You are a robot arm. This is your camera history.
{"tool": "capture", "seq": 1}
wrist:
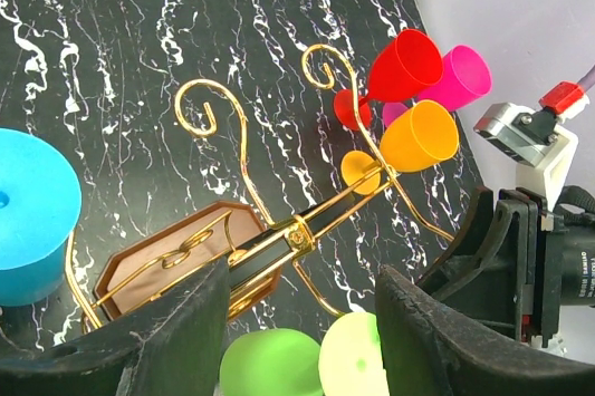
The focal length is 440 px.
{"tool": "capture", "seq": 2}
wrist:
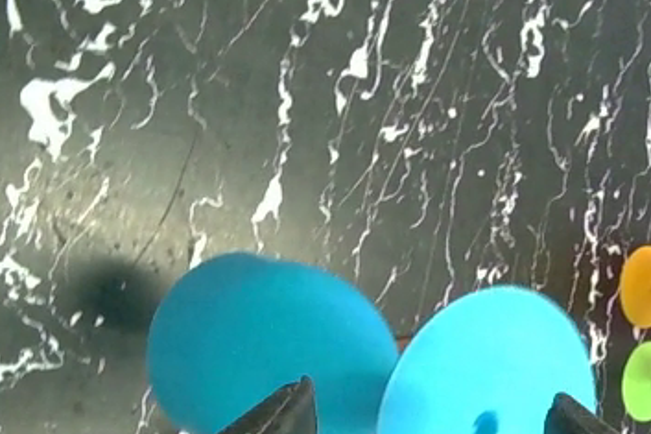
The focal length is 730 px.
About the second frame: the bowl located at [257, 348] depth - 24 cm
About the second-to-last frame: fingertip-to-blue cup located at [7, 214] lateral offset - Left by 15 cm
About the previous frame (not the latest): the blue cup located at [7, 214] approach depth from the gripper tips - 6 cm
